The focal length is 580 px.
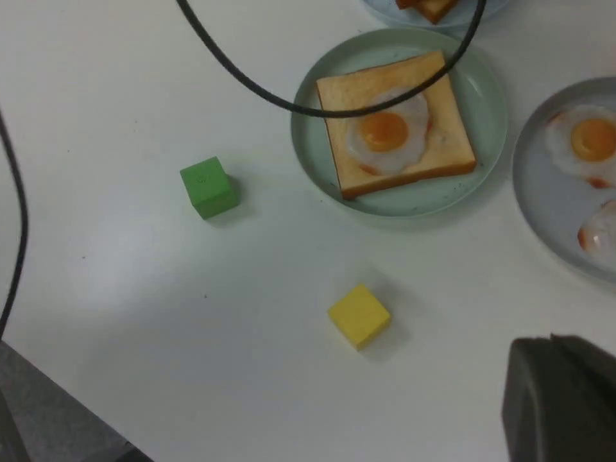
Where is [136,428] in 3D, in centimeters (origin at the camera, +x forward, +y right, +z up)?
(45.8, -13.4, -15.6)

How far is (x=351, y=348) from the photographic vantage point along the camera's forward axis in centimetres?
46.2

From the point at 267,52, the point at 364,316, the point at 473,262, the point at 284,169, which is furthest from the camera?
the point at 267,52

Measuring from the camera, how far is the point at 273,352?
468 mm

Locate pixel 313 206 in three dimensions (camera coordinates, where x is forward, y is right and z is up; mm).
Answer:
(508, 5, 21)

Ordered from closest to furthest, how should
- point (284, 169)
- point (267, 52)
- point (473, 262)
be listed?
point (473, 262), point (284, 169), point (267, 52)

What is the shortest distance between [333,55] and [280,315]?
0.242 m

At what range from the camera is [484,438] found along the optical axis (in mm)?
429

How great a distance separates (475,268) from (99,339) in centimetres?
31.6

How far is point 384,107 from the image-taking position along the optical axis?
0.490 metres

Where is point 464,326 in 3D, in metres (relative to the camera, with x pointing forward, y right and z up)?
(0.459, 0.124, -0.076)

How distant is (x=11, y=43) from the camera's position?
1.987ft

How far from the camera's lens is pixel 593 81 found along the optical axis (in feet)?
1.628

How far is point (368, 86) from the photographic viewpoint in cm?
52.0

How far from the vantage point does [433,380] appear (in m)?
0.448

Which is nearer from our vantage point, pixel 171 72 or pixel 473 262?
pixel 473 262

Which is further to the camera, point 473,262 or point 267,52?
point 267,52

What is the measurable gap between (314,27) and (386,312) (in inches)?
11.78

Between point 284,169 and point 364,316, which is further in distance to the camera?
point 284,169

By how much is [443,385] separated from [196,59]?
38.1 cm

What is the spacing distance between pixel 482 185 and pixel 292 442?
26.4 centimetres

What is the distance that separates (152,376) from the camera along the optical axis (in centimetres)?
47.1

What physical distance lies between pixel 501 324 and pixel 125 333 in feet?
1.004
